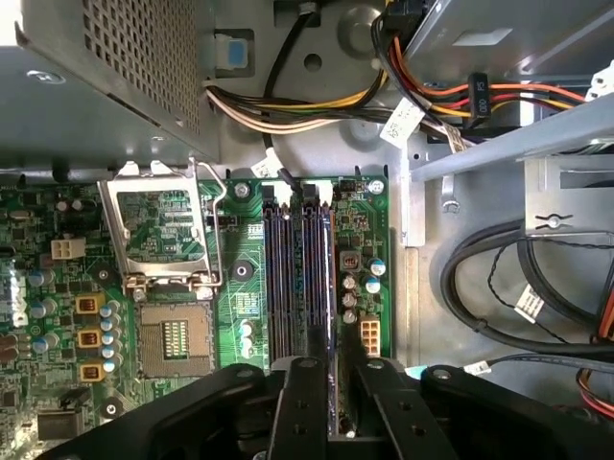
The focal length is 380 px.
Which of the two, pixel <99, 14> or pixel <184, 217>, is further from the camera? pixel <184, 217>
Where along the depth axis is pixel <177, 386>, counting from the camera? 20.9 centimetres
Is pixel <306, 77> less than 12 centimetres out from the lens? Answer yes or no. no
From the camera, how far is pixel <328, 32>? 21.0 centimetres
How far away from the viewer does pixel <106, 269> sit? 20.4 centimetres
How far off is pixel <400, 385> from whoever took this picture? 10.0 centimetres
